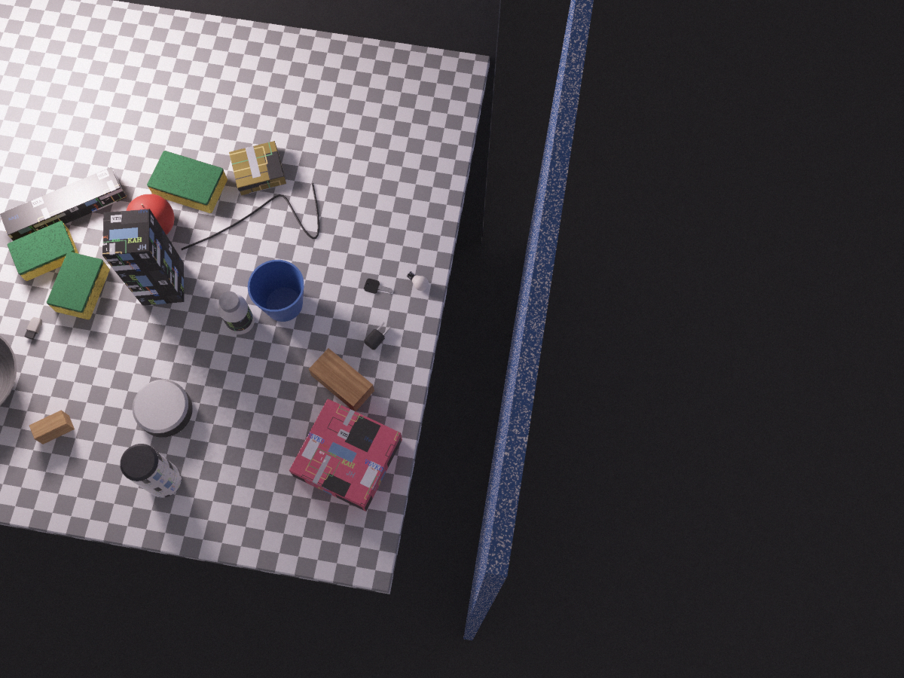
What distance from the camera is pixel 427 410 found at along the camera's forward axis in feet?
7.63

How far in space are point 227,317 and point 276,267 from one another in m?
0.11

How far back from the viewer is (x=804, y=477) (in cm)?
227.6

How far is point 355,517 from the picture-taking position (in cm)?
146.4

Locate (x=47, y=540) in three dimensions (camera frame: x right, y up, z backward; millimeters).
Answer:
(-919, -458, -2220)

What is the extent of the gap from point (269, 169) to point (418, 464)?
0.90 m

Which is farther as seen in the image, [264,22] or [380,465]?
[264,22]

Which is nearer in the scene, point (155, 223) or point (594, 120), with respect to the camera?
point (155, 223)

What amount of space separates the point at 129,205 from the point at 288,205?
25.5 centimetres

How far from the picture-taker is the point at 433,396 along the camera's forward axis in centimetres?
233.8

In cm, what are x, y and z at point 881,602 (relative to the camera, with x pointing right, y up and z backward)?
(96.1, -58.9, -218.2)

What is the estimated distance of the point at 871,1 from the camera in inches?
107.40

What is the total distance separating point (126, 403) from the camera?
1521mm

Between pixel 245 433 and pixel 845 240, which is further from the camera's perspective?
pixel 845 240

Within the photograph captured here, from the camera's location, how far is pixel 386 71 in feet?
5.67

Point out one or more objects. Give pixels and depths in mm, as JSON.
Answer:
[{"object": "bulb", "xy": [418, 281], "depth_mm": 1567}, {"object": "box", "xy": [257, 168], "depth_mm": 1629}]

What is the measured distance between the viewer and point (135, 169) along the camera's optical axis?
5.444 ft

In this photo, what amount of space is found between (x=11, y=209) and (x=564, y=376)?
128.6 cm
